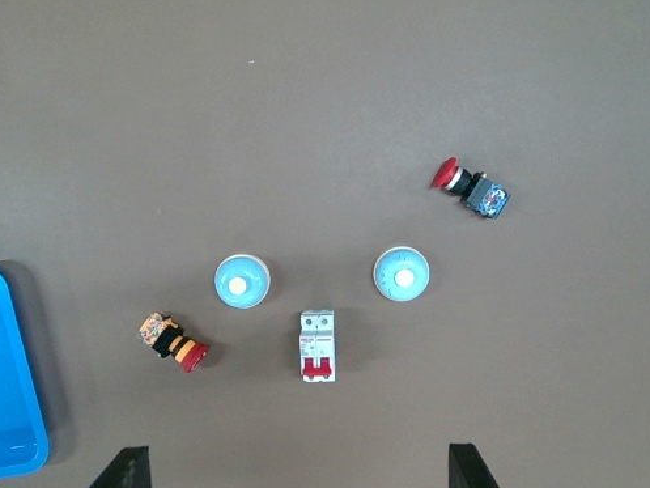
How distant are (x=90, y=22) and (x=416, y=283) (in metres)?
0.466

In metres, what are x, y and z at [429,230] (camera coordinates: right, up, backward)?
(0.121, 0.015, -0.586)

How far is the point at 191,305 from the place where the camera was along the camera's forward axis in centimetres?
60.8

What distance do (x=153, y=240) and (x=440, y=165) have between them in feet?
1.131

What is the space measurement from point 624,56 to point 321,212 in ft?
1.232

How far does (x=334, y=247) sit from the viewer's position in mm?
594

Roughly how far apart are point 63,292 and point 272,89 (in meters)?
0.349

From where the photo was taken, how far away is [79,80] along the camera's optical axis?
0.588 meters

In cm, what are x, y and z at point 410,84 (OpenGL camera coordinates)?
(9.5, 17.7, -57.1)

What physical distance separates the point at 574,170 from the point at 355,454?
1.400ft

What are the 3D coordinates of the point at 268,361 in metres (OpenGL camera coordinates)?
(-0.068, -0.143, -0.610)

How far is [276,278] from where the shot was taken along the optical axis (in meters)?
0.600

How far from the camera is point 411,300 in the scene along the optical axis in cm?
59.5

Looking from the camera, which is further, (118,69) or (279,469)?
(279,469)

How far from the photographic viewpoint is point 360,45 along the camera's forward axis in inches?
22.43

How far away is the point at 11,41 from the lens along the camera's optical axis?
1.925ft

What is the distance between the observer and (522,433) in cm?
60.5

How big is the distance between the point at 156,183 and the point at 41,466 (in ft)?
1.222

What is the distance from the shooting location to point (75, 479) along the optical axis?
637 mm

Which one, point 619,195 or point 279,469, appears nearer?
point 619,195

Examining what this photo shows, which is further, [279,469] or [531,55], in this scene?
[279,469]
